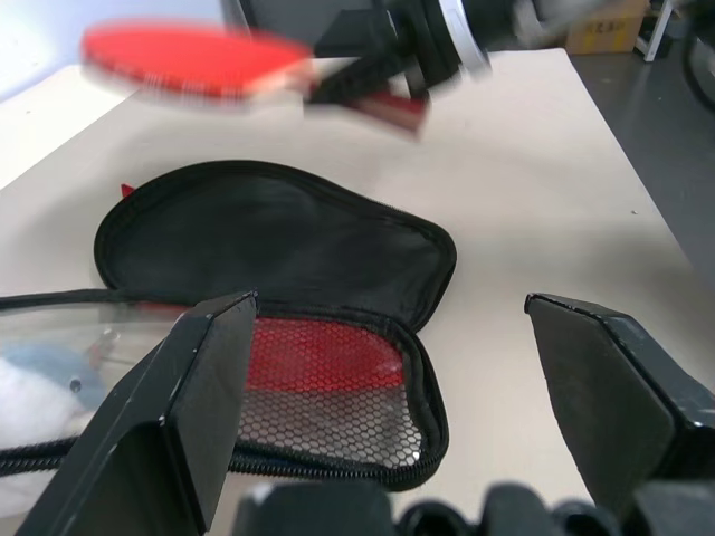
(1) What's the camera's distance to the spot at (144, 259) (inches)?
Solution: The spot at (144, 259) has a depth from the camera of 13.8 in.
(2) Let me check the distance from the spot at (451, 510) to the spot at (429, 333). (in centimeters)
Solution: The distance of the spot at (451, 510) from the spot at (429, 333) is about 21.8 cm.
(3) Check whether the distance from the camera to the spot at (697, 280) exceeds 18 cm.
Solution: Yes.
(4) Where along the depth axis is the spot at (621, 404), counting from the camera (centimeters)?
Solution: The camera sees the spot at (621, 404) at a depth of 6.8 cm.
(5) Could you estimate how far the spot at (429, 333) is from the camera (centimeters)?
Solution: Measured from the camera, the spot at (429, 333) is 27.2 cm away.
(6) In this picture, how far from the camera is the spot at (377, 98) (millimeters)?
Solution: Along the camera's viewing axis, the spot at (377, 98) is 283 mm out.
